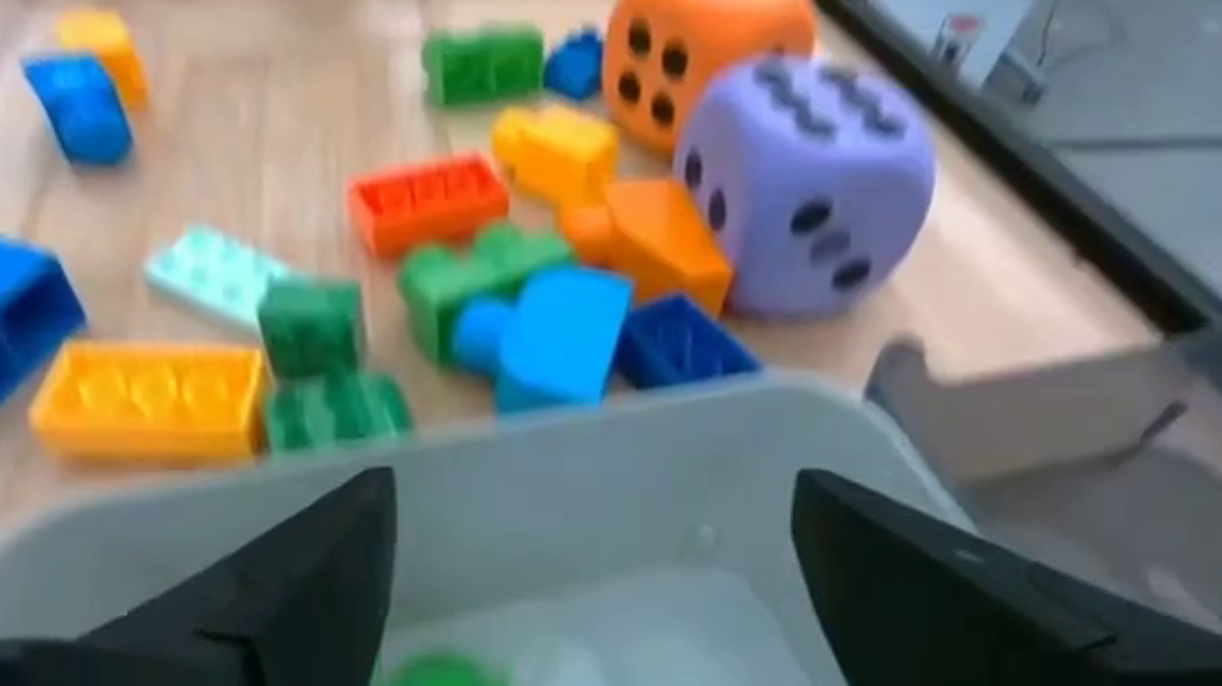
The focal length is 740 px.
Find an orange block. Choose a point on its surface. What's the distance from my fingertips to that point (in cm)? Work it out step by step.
Where the fingertips would meet: at (601, 499), depth ≈ 10.9 cm
Orange block: at (423, 203), depth ≈ 31.2 cm
Ahead = object depth - fingertip depth = 31.2 - 10.9 = 20.3 cm
Right of the fingertips ≈ -5.6 cm
Down from the fingertips ≈ -9.1 cm
Straight-line distance = √(ahead² + right² + down²) = √(20.3² + (-5.6)² + (-9.1)²) = 22.9 cm
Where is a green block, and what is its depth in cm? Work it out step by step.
Position in the image: (484, 64)
Edges: (426, 71), (543, 59)
Span in pixels = √((543 - 426)² + (71 - 59)²) = 118 px
Actual span ≈ 6.7 cm
Depth = focal length × actual span / span in pixels = 740 × 6.7 / 118 = 42.0 cm
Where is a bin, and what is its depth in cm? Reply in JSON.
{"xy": [600, 566], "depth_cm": 21.5}
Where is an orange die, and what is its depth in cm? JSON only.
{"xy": [705, 14], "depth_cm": 33.6}
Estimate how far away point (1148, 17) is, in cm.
302.8
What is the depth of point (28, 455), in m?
0.238
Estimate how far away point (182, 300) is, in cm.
28.3
